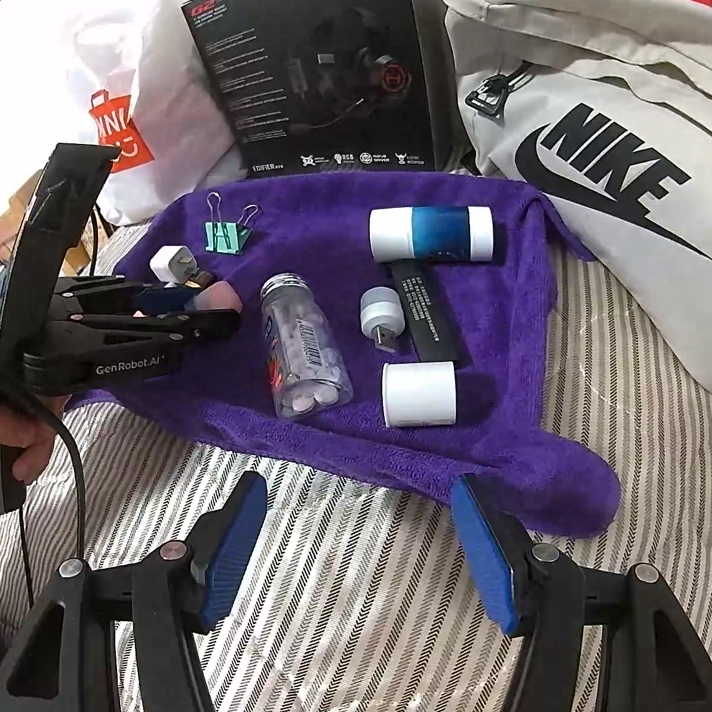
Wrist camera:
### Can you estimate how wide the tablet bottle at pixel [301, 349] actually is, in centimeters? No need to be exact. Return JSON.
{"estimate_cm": 3}

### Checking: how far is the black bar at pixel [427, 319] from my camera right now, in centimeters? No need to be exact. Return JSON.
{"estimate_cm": 19}

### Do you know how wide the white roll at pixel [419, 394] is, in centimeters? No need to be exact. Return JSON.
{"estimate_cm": 3}

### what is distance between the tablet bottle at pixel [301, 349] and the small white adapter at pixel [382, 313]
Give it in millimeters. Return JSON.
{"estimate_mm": 47}

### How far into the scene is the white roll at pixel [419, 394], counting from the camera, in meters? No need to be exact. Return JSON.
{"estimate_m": 0.15}

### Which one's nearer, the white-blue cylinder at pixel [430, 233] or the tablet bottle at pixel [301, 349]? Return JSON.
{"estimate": "tablet bottle"}

